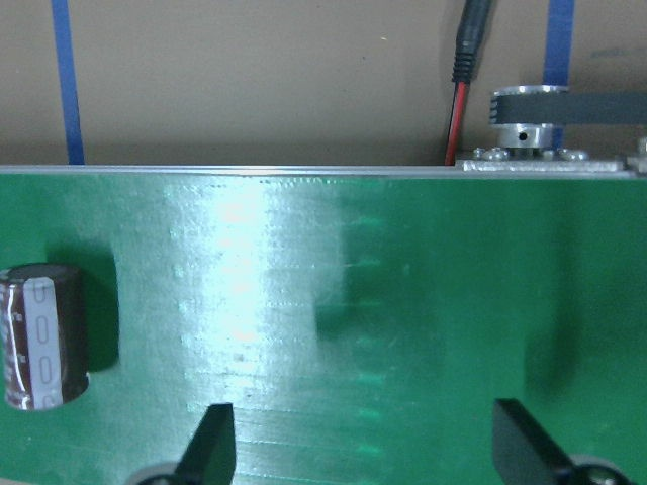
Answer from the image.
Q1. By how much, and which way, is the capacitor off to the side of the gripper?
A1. Maybe 12.3 centimeters left.

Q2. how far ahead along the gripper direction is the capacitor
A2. Estimated 2.6 centimeters.

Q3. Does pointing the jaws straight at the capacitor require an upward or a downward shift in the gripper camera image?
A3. Up, in the image.

